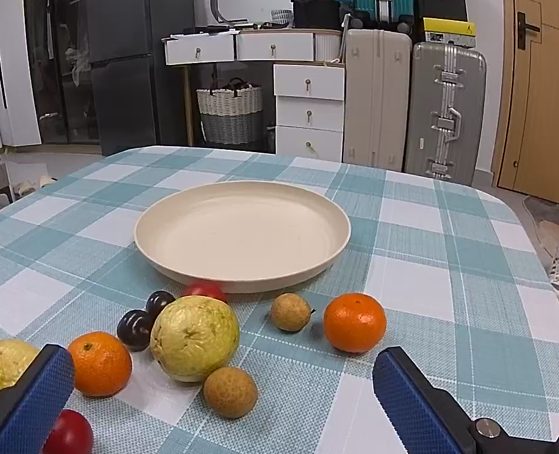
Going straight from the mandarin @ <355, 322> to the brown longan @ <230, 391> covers 0.1 m.
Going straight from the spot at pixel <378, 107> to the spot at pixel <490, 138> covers 0.9 m.
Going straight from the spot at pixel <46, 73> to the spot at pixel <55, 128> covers 0.5 m.
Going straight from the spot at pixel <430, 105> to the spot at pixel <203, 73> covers 1.4 m.
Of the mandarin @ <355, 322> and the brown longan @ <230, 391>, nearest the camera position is the brown longan.
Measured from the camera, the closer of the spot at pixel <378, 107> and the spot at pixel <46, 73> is the spot at pixel <378, 107>.
